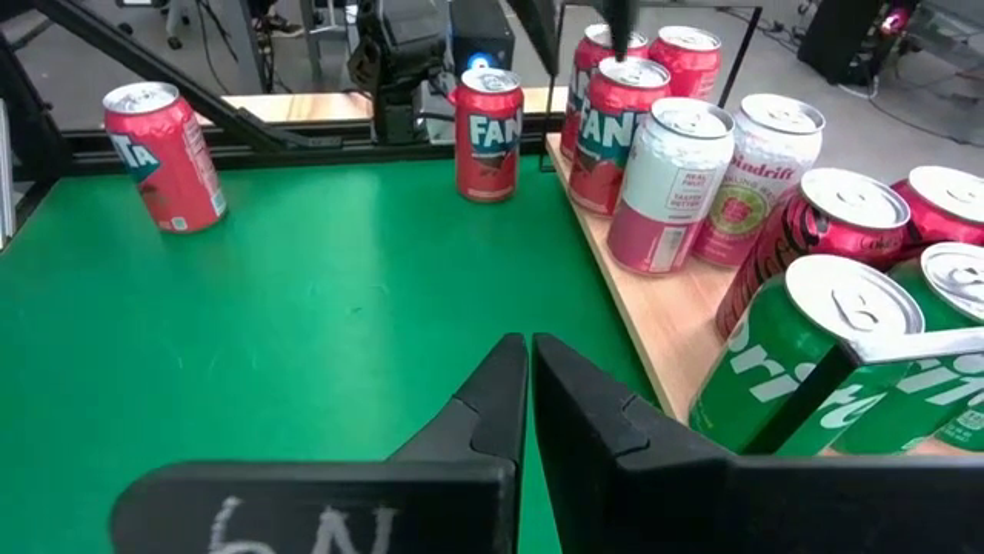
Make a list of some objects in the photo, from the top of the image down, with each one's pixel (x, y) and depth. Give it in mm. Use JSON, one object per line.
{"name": "red Fanta can", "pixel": [692, 57], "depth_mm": 425}
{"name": "red Fanta can", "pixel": [620, 97], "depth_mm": 369}
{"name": "red Fanta can", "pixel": [489, 102], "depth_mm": 447}
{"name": "wooden shelf board", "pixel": [271, 108], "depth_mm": 645}
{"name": "red Fanta can", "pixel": [159, 139], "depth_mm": 396}
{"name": "white and pink can", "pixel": [778, 139], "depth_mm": 325}
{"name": "white and pink can", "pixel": [678, 157], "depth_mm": 316}
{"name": "dark red soda can", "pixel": [946, 203], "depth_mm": 267}
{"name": "dark red soda can", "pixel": [841, 213], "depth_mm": 256}
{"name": "green soda can", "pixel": [947, 280], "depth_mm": 221}
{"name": "green soda can", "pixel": [798, 316], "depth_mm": 206}
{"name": "wooden shelf board", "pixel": [668, 319], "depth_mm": 362}
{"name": "green soda can", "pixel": [964, 433], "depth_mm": 280}

